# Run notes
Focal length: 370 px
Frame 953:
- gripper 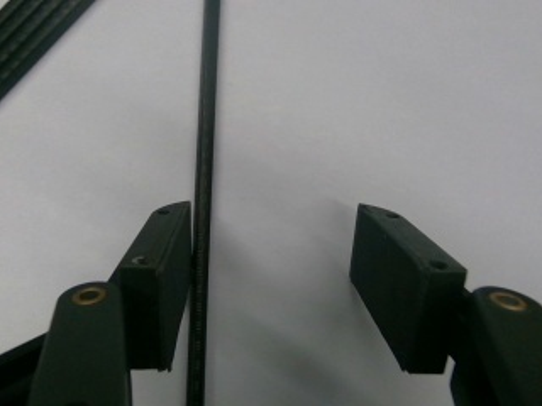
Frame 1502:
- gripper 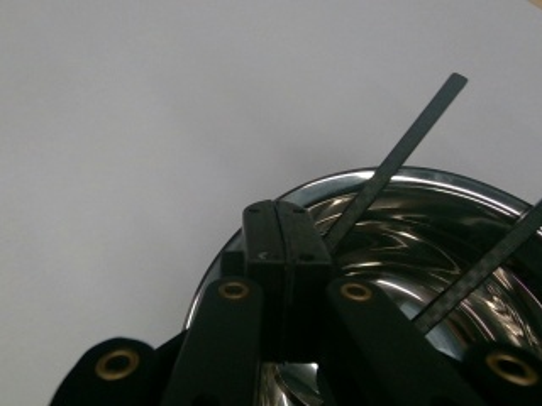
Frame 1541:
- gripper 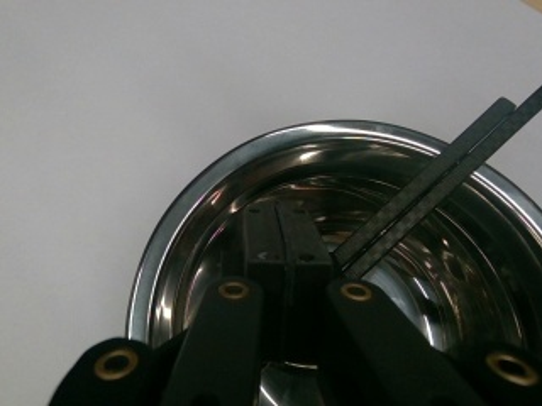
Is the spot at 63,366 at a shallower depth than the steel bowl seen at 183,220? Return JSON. {"estimate": false}
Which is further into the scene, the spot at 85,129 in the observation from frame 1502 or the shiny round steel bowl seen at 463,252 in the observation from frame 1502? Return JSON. {"estimate": "spot at 85,129 in the observation from frame 1502"}
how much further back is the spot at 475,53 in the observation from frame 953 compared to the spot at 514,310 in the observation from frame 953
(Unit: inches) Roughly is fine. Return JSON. {"estimate_in": 3}
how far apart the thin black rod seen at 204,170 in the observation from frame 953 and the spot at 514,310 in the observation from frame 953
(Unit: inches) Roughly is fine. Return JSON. {"estimate_in": 3}
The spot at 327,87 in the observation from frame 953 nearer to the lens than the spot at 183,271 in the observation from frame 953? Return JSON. {"estimate": false}
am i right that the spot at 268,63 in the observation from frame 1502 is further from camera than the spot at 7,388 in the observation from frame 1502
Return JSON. {"estimate": true}
